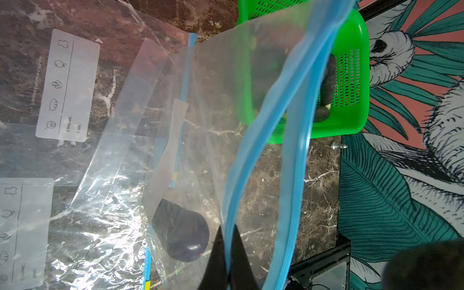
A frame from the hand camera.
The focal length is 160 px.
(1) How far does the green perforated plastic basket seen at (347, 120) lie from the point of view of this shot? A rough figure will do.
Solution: Somewhere near 42 centimeters.
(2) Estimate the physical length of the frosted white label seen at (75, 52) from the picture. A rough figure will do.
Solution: That's around 14 centimeters.
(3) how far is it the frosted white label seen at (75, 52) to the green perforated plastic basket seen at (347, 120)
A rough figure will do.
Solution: 57 centimeters or so.
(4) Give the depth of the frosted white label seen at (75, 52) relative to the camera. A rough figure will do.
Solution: 23 centimeters.
